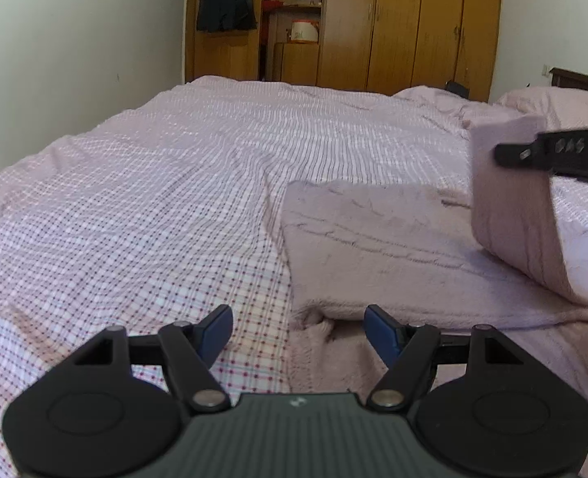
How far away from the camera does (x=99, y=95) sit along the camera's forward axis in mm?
1888

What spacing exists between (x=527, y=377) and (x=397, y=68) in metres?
3.129

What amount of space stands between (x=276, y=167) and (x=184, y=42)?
384.6 centimetres

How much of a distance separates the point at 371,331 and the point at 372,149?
455 millimetres

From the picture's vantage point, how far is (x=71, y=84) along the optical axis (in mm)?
1542

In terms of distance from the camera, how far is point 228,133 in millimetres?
522

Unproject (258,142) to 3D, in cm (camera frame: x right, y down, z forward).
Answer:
(-5.9, -15.8, 48.4)

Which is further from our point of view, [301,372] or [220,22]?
[220,22]

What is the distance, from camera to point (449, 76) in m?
2.534

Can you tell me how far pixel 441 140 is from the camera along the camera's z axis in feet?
2.222

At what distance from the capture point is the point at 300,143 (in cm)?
49.0

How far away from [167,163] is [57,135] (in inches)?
78.37

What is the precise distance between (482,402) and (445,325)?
5.38 inches

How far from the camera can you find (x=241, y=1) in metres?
2.493

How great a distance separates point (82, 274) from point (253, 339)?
14.3cm

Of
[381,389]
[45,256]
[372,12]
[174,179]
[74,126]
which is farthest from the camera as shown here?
[372,12]

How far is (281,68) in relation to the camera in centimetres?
279.7

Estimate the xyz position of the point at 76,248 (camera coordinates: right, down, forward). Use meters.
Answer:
(-0.188, 0.008, 0.216)

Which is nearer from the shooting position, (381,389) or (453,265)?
(381,389)

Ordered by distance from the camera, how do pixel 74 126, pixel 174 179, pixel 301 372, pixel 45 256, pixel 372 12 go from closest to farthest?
1. pixel 301 372
2. pixel 45 256
3. pixel 174 179
4. pixel 74 126
5. pixel 372 12

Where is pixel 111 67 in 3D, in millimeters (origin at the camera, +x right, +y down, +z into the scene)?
(-1551, -1451, 1944)

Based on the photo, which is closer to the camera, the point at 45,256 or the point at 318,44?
the point at 45,256

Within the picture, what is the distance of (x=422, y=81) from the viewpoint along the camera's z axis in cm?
257.8
